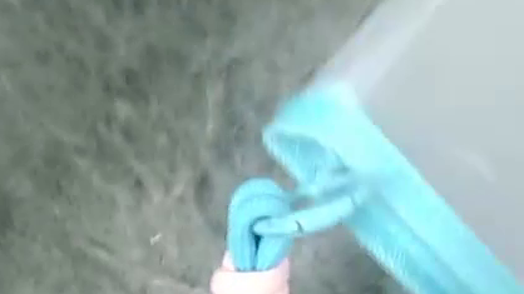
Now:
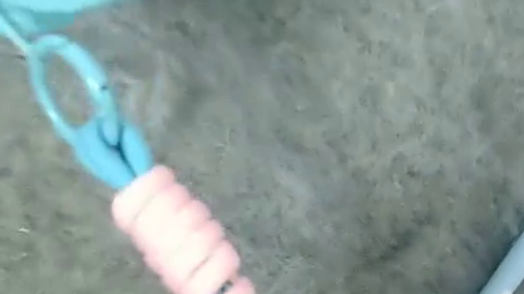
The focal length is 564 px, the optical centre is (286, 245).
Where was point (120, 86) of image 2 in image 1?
out of view
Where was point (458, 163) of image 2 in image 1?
out of view
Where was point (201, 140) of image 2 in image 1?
out of view
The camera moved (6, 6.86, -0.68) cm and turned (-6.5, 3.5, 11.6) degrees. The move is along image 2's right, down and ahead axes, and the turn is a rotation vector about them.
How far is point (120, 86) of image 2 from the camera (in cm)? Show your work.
Same point in image 1: out of view, so can't triangulate
Depth by eye ~ 20.7 cm
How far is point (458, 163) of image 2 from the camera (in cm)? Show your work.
Same point in image 1: out of view, so can't triangulate
Depth by eye ~ 24.0 cm
